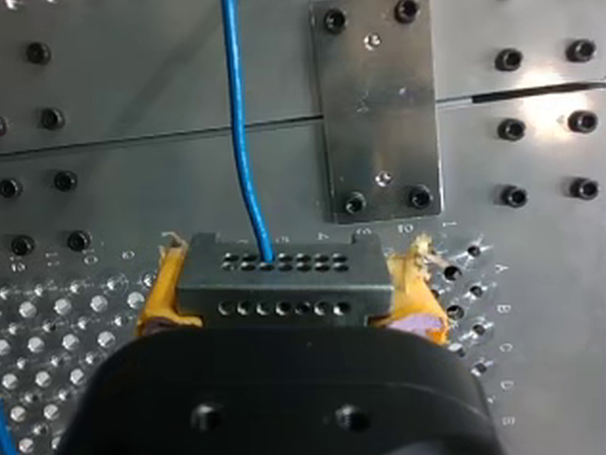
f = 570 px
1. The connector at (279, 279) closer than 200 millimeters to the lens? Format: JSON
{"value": true}
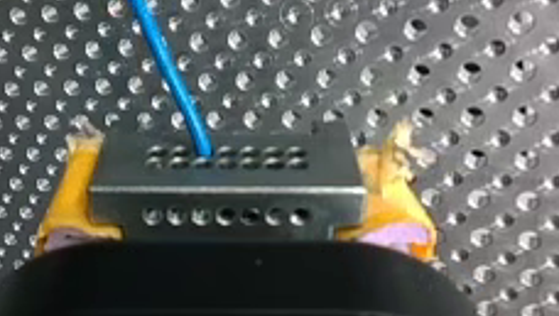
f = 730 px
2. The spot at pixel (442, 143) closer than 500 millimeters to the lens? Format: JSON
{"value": true}
